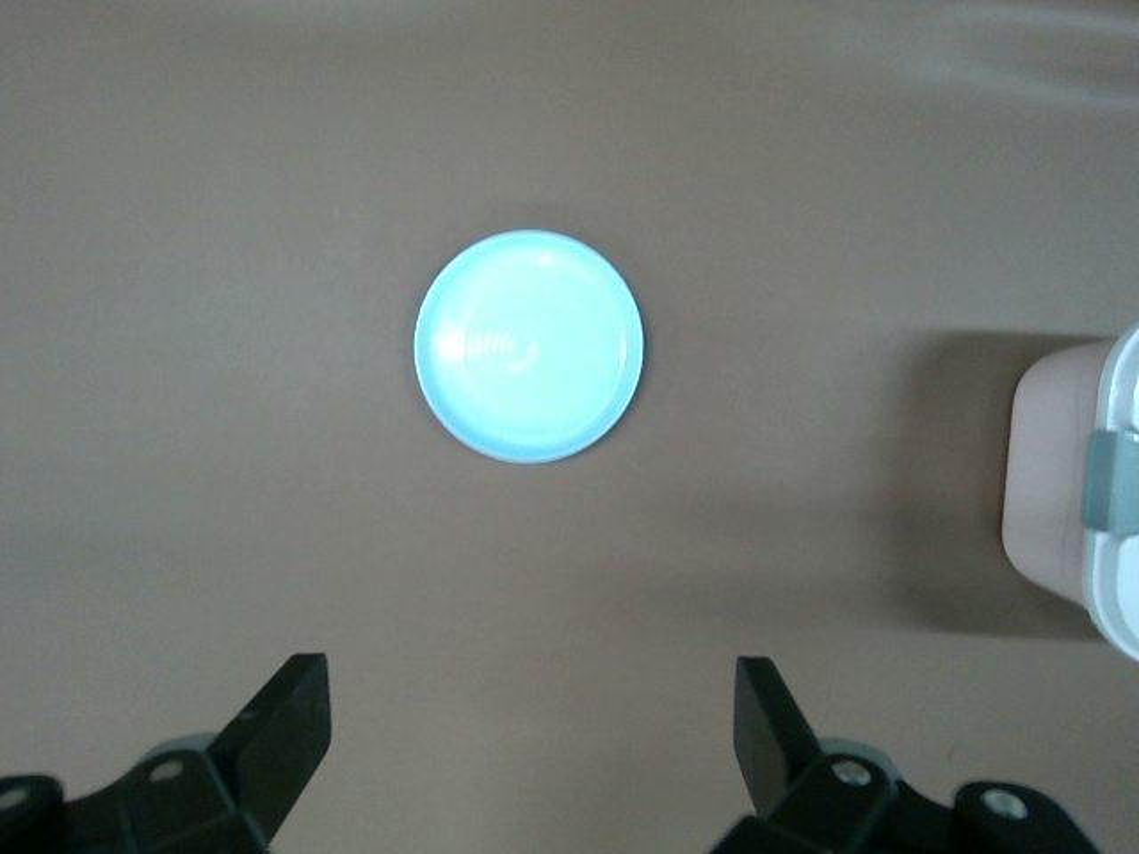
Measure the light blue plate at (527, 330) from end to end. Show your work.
Real size: about 18.7 cm
Opposite edges: (529, 232), (529, 461)
Size in pixels = 461 - 232 = 229 px
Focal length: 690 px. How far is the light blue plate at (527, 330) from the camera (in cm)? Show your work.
Distance = focal length * real size / size in pixels = 690 * 18.7 / 229 = 56.3 cm
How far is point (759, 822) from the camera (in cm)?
8.7
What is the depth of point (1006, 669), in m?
0.59
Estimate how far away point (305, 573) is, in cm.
58.6
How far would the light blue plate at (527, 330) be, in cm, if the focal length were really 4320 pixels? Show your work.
Distance = focal length * real size / size in pixels = 4320 * 18.7 / 229 = 352.8 cm
